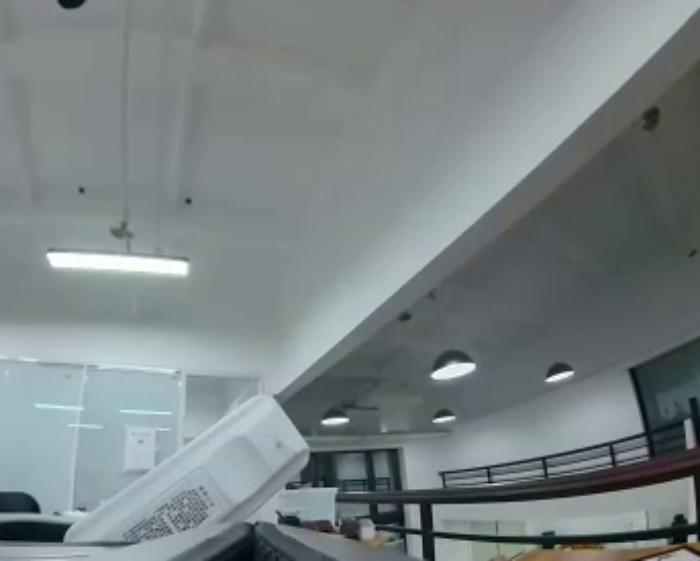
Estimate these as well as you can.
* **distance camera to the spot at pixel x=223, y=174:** 302.7 centimeters
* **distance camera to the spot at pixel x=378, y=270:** 238.2 centimeters
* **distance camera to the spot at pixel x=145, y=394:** 279.3 centimeters
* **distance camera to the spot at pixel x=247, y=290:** 413.8 centimeters
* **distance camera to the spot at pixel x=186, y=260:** 252.9 centimeters
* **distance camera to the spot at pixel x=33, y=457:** 169.1 centimeters
